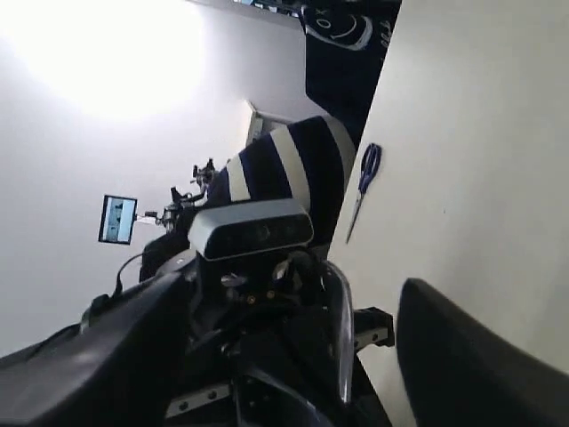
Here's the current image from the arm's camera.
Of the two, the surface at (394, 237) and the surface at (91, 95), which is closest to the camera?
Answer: surface at (394, 237)
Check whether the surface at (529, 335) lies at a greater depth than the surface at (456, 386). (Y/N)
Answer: Y.
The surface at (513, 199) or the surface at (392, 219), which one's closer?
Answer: surface at (513, 199)
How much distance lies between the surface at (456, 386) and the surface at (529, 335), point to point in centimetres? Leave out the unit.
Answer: 30.9
